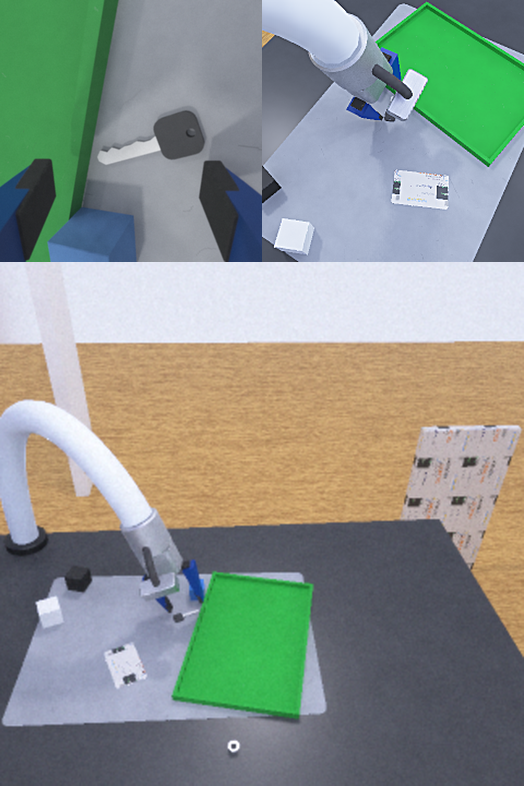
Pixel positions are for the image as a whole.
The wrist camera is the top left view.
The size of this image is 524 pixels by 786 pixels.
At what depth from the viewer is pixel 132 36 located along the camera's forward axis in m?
0.11

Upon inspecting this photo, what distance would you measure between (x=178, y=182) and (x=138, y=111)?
0.122ft

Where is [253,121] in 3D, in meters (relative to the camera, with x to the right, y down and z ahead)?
(0.048, -0.004, 0.101)

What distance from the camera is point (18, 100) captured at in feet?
0.44

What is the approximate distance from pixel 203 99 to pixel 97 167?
6.3 cm

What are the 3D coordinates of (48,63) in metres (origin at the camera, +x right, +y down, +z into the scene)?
(-0.040, -0.032, 0.123)

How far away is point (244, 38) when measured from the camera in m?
0.09

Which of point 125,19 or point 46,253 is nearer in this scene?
point 125,19

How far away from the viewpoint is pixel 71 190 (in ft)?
0.41

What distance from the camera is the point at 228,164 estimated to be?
10.8 centimetres

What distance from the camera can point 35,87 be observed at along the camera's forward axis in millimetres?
129

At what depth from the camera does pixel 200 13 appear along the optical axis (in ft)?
0.32

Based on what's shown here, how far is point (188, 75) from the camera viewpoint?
10.5 centimetres

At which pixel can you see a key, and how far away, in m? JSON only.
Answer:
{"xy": [163, 140], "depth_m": 0.112}

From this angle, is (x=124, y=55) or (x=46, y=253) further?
(x=46, y=253)

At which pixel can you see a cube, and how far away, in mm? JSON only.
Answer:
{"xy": [95, 238], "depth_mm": 116}

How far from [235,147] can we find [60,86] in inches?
3.31

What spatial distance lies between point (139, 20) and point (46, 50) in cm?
4.7
